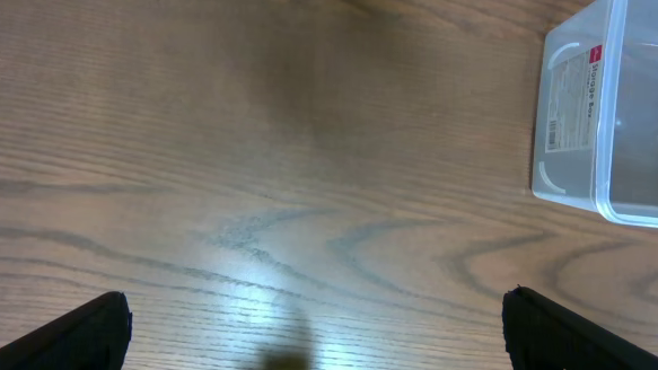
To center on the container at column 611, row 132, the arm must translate right.
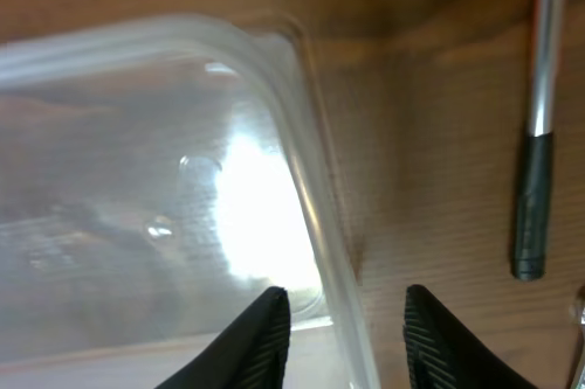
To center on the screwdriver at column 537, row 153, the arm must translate right.
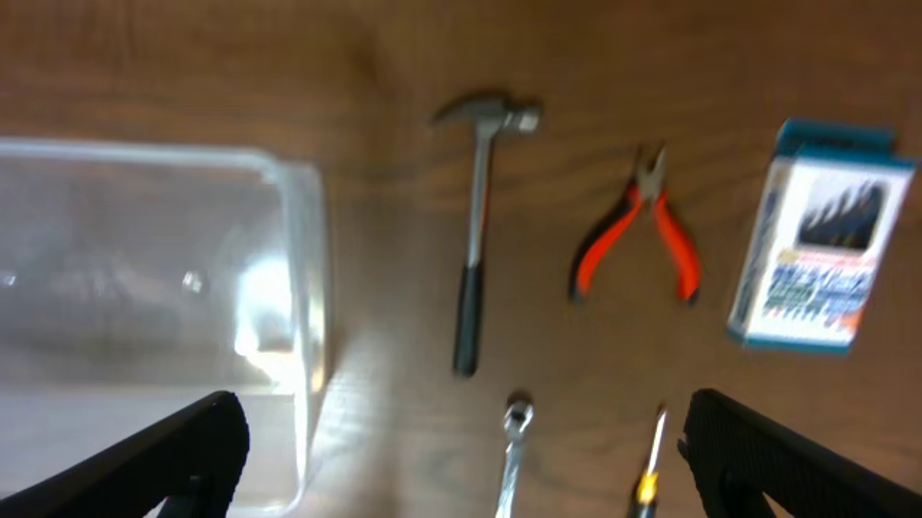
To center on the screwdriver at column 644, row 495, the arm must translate right.
